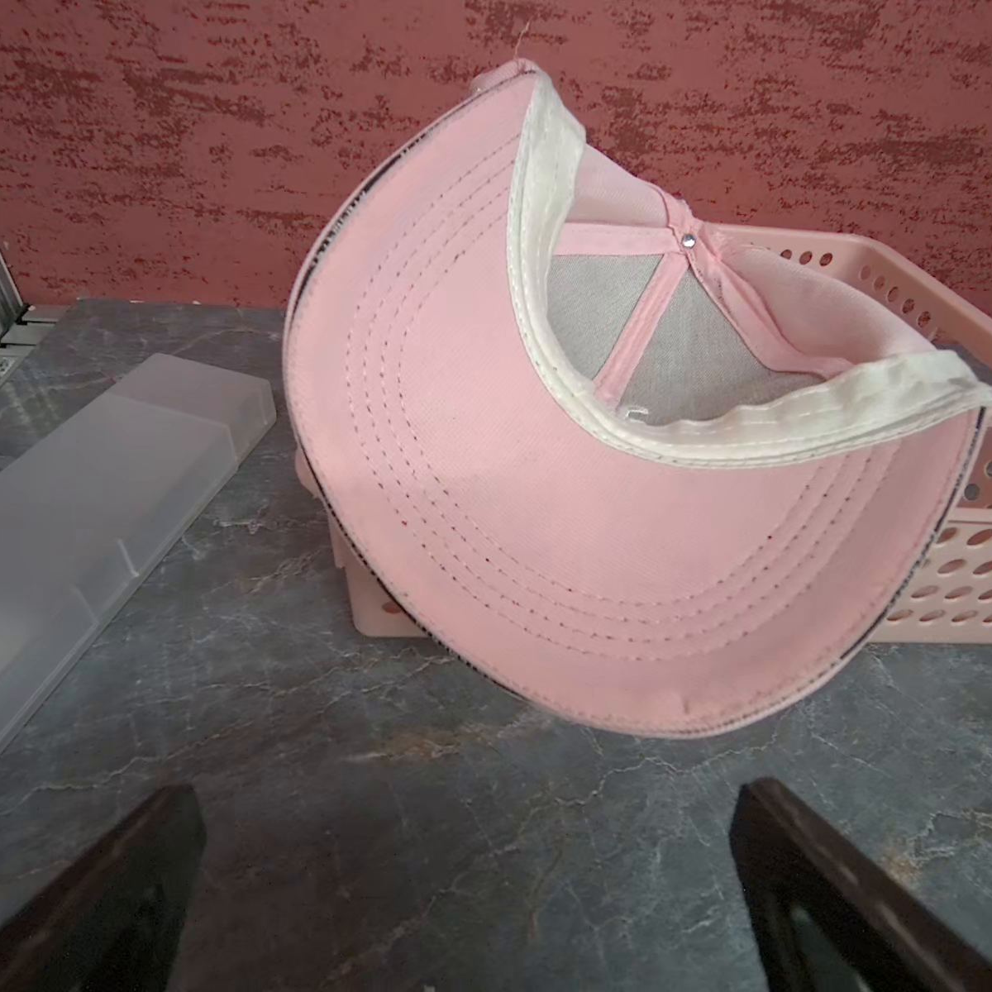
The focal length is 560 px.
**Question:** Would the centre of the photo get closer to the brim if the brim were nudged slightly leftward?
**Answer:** yes

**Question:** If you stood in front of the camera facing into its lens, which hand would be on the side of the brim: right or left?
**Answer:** left

